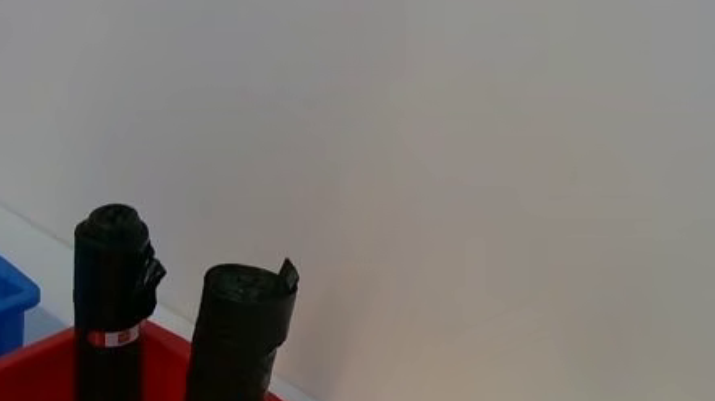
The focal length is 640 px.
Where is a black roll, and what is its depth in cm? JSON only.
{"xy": [241, 327], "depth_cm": 33.3}
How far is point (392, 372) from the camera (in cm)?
47.7
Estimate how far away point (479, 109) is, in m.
0.381
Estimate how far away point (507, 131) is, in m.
0.378
